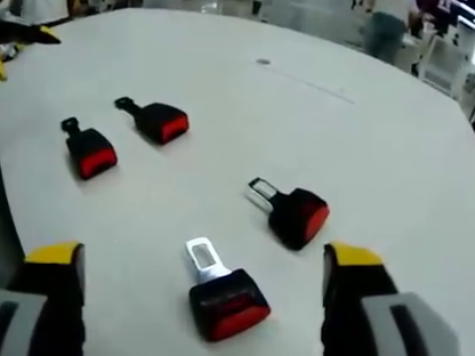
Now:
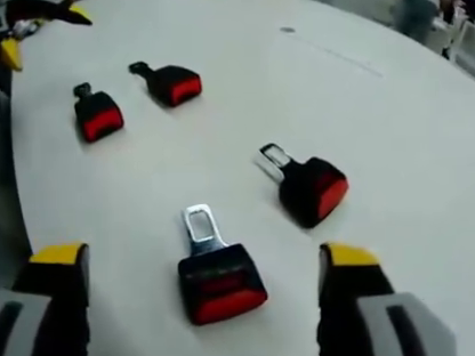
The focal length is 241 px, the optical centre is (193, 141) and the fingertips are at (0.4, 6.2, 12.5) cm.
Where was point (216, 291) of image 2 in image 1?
[227, 310]
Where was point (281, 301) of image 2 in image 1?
[282, 315]
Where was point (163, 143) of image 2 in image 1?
[157, 180]
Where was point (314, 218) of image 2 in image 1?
[302, 241]
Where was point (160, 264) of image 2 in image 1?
[170, 293]
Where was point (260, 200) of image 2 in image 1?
[252, 229]
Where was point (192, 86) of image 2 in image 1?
[180, 124]
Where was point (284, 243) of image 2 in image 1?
[278, 265]
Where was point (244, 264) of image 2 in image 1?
[249, 285]
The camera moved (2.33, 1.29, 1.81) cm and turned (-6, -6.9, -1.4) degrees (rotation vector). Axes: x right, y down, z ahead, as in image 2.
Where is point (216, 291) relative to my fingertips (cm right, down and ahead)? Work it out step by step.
In image 1: (227, 310)
Lens distortion: too large to triangulate
Depth by eye ≈ 11.9 cm
Right of the camera ≈ 1.3 cm
Down from the camera ≈ 8.6 cm
From the fingertips = (right, down, depth) − fingertips = (1.3, 8.6, 11.9) − (0.4, 6.2, 12.5) = (0.9, 2.4, -0.6) cm
Would the fingertips close on that exact spot? no
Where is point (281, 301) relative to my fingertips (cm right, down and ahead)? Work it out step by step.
In image 1: (282, 315)
Lens distortion: too large to triangulate
Depth by eye ≈ 13.3 cm
Right of the camera ≈ 6.1 cm
Down from the camera ≈ 11.2 cm
From the fingertips = (right, down, depth) − fingertips = (6.1, 11.2, 13.3) − (0.4, 6.2, 12.5) = (5.7, 5.0, 0.8) cm
Would the fingertips close on that exact spot? no
